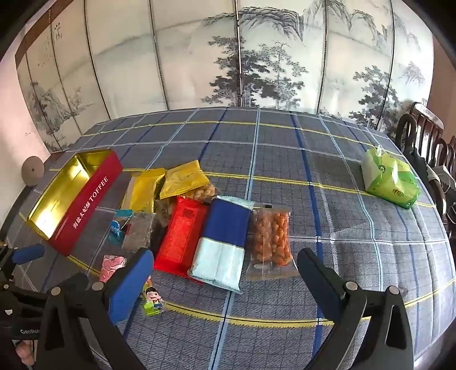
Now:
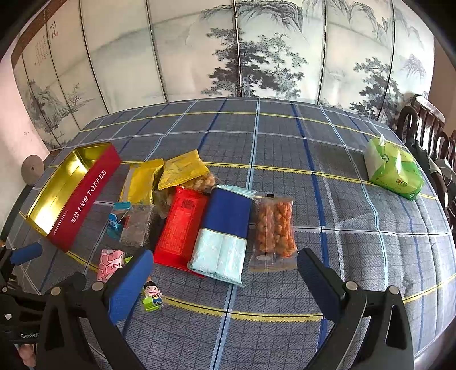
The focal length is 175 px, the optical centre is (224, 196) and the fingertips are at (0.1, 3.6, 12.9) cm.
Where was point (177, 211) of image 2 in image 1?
[178, 220]
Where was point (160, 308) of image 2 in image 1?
[161, 313]
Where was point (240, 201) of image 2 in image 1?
[238, 211]
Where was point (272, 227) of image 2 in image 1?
[269, 236]
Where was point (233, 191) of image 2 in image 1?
[232, 202]
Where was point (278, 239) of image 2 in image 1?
[275, 248]
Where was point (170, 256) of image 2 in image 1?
[171, 264]
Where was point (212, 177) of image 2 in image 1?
[212, 187]
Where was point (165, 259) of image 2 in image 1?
[166, 266]
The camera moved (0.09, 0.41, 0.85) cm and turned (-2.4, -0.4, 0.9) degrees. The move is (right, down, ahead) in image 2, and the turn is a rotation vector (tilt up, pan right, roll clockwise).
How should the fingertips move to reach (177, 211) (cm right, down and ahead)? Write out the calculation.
Same point in image 1: (178, 220)
Lens distortion: small
With the camera's turn undone = (178, 220) rotated by (2.4, 0.4, -0.9) degrees = (180, 213)
Shift in x = 180 − 177 = 3 px, too small to triangulate
Estimated depth ≈ 20.6 cm
Right of the camera ≈ -5.7 cm
Down from the camera ≈ 1.7 cm
From the fingertips = (right, down, depth) − fingertips = (-5.7, 1.7, 20.6) − (0.1, 3.6, 12.9) = (-5.8, -1.9, 7.7) cm
Is that point where the fingertips would close? no
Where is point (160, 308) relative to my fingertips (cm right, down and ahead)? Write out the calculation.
Same point in image 1: (161, 313)
Lens distortion: too large to triangulate
Estimated depth ≈ 15.1 cm
Right of the camera ≈ -6.8 cm
Down from the camera ≈ 12.0 cm
From the fingertips = (right, down, depth) − fingertips = (-6.8, 12.0, 15.1) − (0.1, 3.6, 12.9) = (-6.9, 8.4, 2.2) cm
Is that point where the fingertips would close? no
